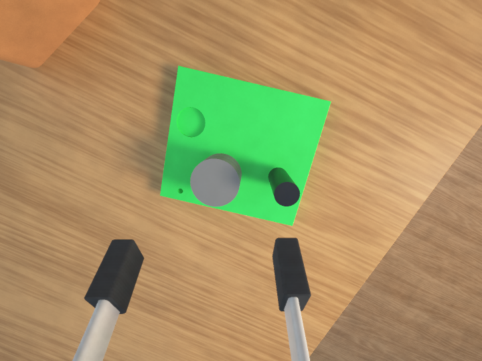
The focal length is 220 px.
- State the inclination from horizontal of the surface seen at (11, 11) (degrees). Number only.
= 90
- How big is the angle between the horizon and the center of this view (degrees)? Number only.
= 76
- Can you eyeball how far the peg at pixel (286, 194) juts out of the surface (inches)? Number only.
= 2.5
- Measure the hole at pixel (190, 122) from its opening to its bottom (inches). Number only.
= 0.2
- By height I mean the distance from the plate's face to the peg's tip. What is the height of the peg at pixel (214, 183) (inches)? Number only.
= 1.6
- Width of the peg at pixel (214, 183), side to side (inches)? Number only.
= 1.8
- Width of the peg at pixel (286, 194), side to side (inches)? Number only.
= 0.8
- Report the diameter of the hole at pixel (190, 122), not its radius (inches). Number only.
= 1.2
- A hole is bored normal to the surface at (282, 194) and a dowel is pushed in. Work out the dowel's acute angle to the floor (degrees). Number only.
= 90
